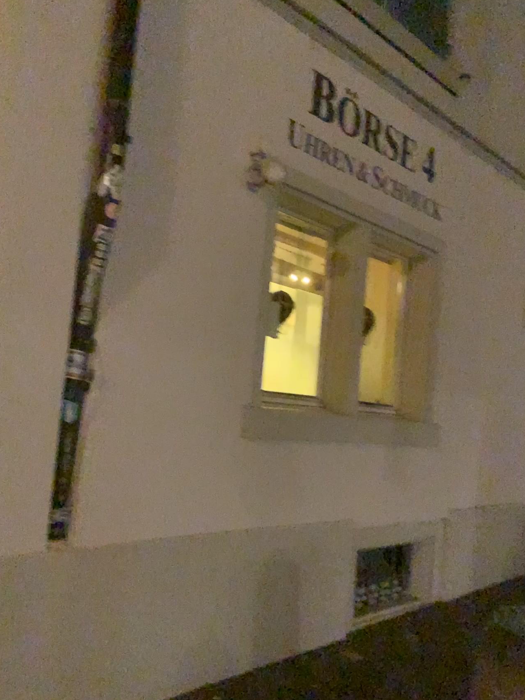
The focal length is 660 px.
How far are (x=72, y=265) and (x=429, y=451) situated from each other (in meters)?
3.18

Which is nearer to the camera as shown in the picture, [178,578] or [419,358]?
[178,578]

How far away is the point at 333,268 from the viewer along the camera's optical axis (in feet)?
14.1

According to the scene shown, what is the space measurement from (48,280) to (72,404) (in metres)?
0.52

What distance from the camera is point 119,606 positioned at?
9.49ft

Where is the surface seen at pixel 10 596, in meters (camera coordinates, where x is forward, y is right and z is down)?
(2.51, -0.97, 0.95)

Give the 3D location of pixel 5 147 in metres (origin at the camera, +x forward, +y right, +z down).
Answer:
(2.49, -0.97, -0.77)

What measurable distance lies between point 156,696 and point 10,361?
1744 mm

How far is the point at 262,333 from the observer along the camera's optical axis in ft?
11.9

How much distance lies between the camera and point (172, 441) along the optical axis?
3.12 meters

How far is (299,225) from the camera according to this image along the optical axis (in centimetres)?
425

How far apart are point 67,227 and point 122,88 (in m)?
0.69

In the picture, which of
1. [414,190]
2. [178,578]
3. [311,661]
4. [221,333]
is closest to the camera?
[178,578]

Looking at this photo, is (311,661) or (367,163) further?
(367,163)

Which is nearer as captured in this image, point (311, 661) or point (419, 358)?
point (311, 661)

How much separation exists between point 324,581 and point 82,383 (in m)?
2.10

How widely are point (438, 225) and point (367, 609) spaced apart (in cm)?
281

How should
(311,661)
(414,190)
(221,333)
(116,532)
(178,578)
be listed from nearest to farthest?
(116,532)
(178,578)
(221,333)
(311,661)
(414,190)

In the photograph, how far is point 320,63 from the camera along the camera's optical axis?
3918mm

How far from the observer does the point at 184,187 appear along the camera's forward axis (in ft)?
10.4

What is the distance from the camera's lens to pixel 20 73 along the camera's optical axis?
2.54 meters

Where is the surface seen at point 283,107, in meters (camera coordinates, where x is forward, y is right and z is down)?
(3.70, 0.12, -1.35)

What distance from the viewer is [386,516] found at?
4.53 metres
